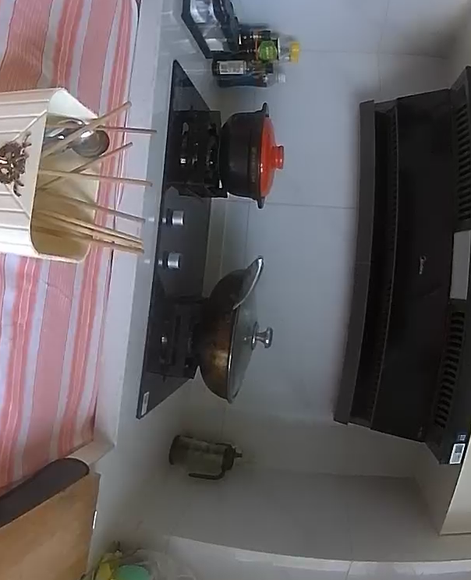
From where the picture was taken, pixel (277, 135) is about 137.9 cm away.
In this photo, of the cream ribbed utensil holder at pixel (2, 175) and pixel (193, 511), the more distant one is pixel (193, 511).
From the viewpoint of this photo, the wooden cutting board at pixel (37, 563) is 56.6 cm away.
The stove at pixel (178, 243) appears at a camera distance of 108.2 cm.
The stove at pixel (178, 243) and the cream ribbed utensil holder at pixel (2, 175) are 70.1 cm apart.
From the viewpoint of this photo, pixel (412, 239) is 118.2 cm away.
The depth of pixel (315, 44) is 129.9 cm.
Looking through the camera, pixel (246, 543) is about 95.0 cm away.
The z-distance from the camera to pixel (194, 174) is 107.4 cm.
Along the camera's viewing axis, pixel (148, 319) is 94.3 cm out.
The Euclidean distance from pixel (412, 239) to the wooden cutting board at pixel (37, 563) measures 107.2 cm.
